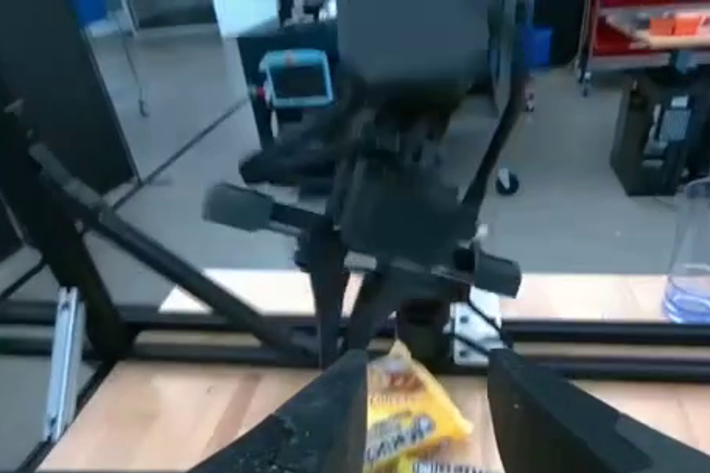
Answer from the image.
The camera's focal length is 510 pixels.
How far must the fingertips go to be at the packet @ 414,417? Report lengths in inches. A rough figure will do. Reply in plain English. The distance from the fingertips to the packet @ 414,417 is 14 inches.
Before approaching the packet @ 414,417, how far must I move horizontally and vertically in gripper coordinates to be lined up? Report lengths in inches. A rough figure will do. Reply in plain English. The alignment correction needed for the packet @ 414,417 in the end effector's frame is 1 inch to the right and 8 inches down.
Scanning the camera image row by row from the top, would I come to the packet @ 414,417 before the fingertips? No.
